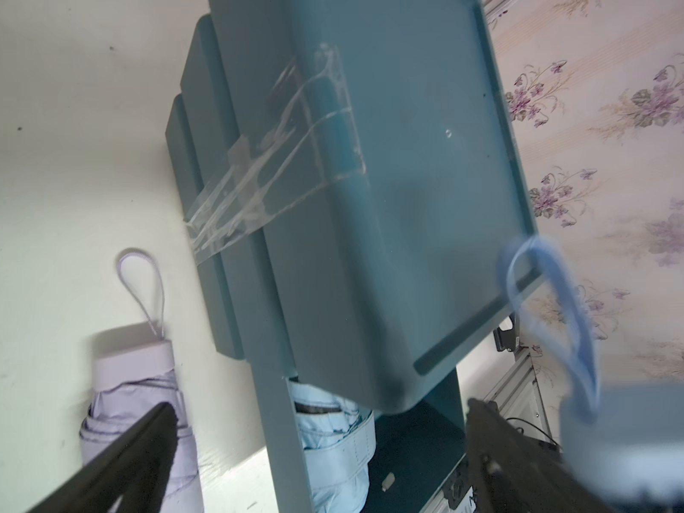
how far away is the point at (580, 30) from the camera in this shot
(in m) 0.582 meters.
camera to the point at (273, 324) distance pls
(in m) 0.166 meters.
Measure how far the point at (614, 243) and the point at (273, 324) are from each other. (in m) 0.741 meters.
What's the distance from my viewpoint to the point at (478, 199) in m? 0.180 meters.
